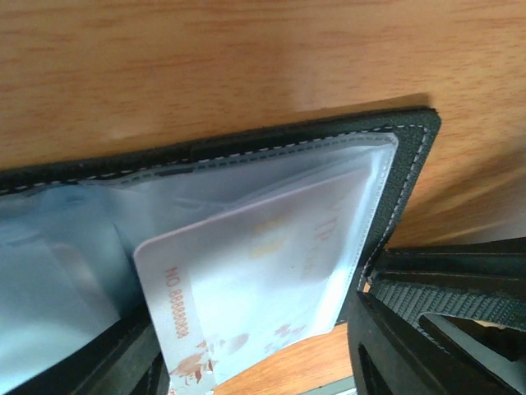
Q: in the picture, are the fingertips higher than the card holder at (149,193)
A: No
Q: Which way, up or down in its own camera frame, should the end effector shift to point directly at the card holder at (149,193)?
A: Up
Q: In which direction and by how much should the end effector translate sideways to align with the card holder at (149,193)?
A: Left: 2.1 cm
